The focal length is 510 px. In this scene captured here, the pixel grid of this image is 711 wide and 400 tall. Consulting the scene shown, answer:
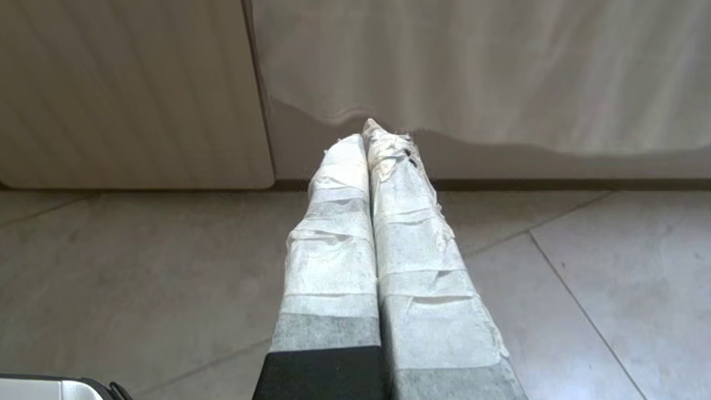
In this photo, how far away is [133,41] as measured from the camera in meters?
0.484

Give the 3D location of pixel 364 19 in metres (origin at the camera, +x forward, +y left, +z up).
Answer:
(0.477, -0.008, 0.172)

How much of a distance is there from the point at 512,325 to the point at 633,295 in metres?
0.179

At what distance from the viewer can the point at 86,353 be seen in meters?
0.662

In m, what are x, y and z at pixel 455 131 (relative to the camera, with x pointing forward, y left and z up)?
(0.635, -0.123, 0.085)

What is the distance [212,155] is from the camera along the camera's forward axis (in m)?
0.663

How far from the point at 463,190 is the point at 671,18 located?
0.373m

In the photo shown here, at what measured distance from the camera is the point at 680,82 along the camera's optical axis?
1.851 feet

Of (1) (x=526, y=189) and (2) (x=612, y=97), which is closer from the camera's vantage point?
(2) (x=612, y=97)

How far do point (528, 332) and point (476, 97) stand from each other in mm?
327

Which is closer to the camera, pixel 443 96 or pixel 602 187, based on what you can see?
pixel 443 96

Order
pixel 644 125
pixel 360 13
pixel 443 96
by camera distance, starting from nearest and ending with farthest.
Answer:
pixel 360 13 < pixel 443 96 < pixel 644 125

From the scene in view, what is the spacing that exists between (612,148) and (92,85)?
2.102 feet

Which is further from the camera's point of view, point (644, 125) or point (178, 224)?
point (178, 224)

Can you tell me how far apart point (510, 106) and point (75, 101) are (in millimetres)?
504

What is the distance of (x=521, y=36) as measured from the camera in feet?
1.642

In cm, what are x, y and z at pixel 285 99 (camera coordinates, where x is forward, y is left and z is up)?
(57.6, 8.2, 11.5)

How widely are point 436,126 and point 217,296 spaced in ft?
1.238

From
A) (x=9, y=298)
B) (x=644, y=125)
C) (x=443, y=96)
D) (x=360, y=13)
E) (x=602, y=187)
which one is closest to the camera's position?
(x=360, y=13)

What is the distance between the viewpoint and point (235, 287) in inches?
28.11

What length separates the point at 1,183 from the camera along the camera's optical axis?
770 millimetres

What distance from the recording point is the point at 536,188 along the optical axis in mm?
800

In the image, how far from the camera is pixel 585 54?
1.712ft
